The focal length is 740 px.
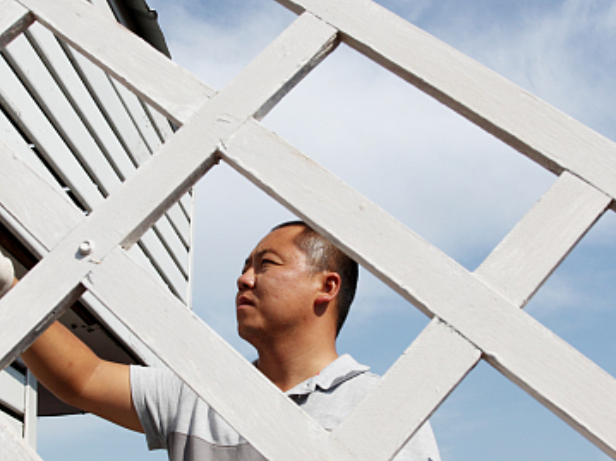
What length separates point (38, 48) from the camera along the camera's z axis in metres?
3.09

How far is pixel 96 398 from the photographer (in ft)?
5.89

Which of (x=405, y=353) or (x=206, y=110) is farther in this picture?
(x=206, y=110)

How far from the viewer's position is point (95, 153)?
3.59 m

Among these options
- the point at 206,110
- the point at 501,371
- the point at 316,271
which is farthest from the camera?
the point at 316,271

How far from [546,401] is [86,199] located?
2.53m

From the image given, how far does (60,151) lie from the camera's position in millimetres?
3102

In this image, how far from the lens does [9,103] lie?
2666 millimetres

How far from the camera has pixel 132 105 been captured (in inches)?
179

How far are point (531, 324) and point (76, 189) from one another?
8.66ft

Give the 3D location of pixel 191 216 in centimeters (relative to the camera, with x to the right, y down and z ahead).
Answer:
(-80, -8, 506)

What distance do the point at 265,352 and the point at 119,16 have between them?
3.52 m

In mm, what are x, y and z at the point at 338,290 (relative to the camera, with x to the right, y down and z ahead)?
(76, 155, 1860)

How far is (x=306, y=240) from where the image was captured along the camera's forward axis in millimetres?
1811

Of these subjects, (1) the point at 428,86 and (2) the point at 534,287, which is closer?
(2) the point at 534,287

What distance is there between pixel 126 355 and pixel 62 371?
6.13 feet

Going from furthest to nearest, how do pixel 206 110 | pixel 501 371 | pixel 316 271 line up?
pixel 316 271 > pixel 206 110 > pixel 501 371

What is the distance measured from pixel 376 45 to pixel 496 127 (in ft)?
0.81

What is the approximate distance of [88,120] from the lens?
361cm

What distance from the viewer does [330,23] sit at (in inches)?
48.6

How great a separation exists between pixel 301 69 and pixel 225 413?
22.5 inches

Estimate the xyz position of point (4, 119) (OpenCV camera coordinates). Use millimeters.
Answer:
(-1085, -392, 2639)
